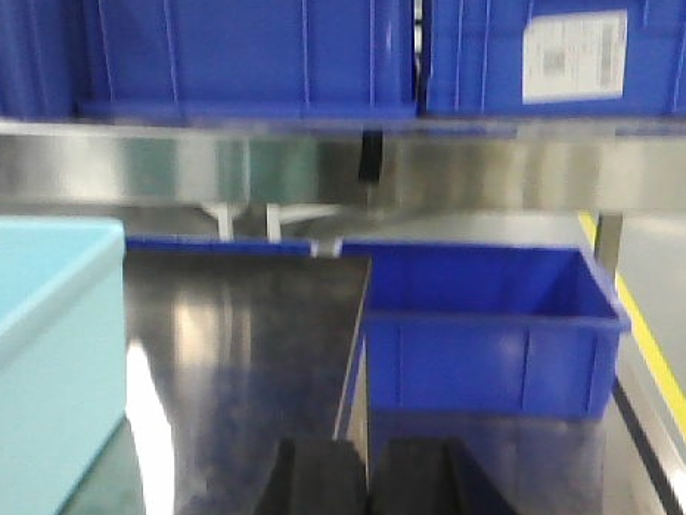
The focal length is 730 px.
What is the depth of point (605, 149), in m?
0.548
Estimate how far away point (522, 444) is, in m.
1.054
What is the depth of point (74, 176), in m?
0.590
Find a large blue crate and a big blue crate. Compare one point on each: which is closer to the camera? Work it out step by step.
Large blue crate: pixel (192, 37), depth ≈ 71.5 cm
Big blue crate: pixel (477, 328), depth ≈ 105.7 cm
Depths: 71.5 < 105.7
Closer to the camera: large blue crate
